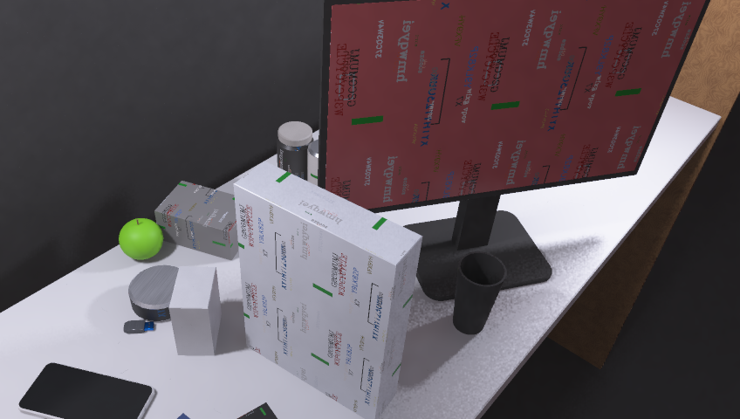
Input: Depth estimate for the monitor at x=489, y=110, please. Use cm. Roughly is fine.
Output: 89
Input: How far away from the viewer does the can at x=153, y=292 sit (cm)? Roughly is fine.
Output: 93
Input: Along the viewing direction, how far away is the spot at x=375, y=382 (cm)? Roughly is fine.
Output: 79
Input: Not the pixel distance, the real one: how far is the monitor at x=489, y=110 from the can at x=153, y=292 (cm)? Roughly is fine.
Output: 53
